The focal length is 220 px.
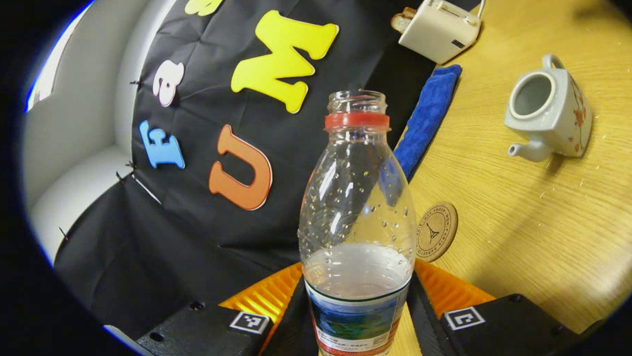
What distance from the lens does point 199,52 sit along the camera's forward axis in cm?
65.7

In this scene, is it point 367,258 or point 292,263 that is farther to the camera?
point 292,263

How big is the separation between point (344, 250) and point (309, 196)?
0.030 metres

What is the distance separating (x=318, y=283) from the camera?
91mm

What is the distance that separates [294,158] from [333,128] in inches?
22.99

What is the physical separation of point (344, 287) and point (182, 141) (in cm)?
95.9

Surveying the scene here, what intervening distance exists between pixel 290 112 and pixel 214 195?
486 mm

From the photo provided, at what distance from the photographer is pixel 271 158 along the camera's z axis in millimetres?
691

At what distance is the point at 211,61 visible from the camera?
2.133 feet

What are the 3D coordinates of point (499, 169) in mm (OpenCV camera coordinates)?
(193, -8, 172)

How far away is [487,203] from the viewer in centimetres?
17.4

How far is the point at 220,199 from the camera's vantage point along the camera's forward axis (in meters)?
0.809

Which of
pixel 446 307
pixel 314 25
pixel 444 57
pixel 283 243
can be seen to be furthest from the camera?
pixel 283 243

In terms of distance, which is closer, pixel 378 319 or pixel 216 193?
pixel 378 319

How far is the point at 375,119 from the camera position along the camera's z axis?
0.271 feet

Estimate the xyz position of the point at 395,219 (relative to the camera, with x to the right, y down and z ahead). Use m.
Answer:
(0.033, 0.020, 0.085)

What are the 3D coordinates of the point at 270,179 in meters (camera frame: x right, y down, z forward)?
(-0.151, 0.005, 0.713)

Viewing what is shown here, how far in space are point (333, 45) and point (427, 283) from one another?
0.679 meters

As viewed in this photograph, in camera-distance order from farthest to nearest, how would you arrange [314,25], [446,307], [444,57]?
[314,25], [444,57], [446,307]

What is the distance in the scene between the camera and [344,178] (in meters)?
0.086

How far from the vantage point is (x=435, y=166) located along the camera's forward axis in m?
0.333

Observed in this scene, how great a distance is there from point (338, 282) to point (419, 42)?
588 mm

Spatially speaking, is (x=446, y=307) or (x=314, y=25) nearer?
(x=446, y=307)
